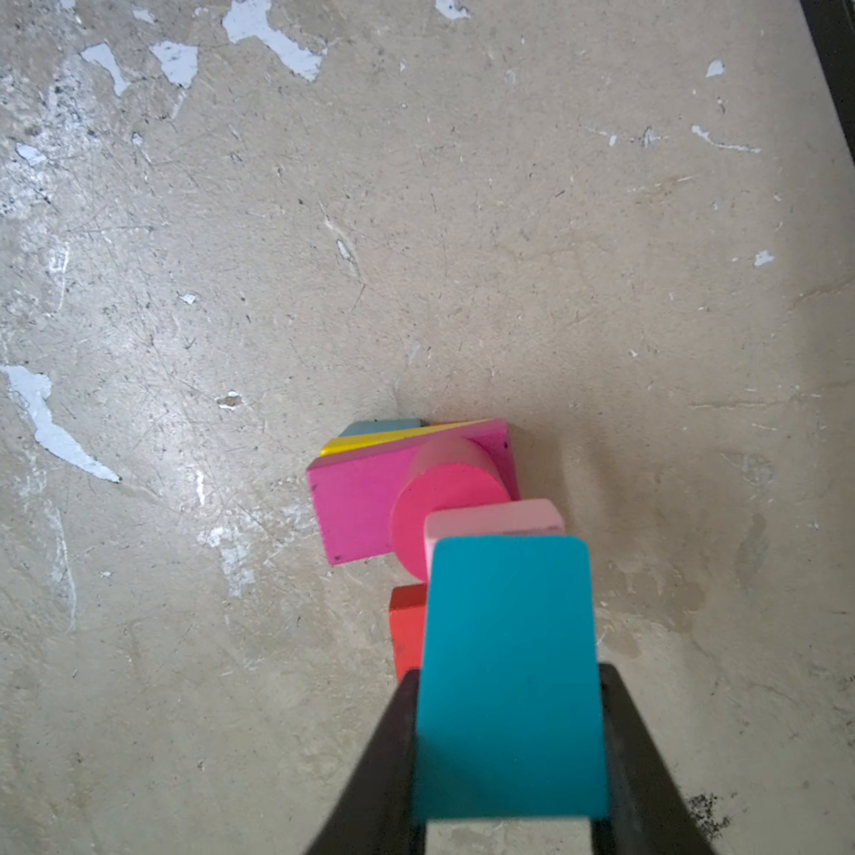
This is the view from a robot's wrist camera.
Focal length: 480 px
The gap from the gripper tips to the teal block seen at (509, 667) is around 2.0 cm.
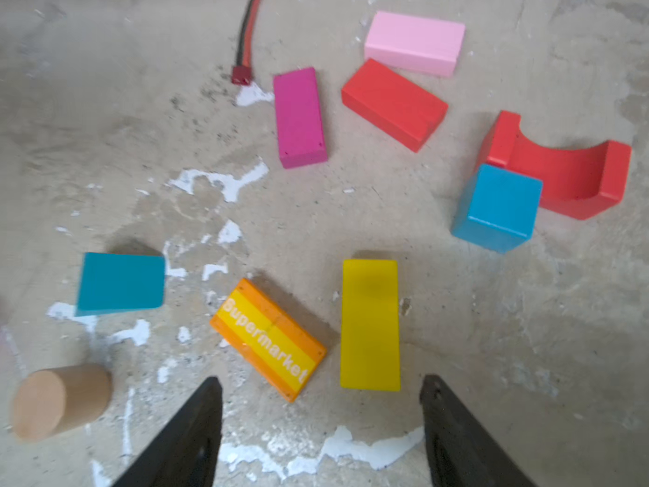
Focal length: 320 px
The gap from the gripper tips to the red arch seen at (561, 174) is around 16.4 cm.
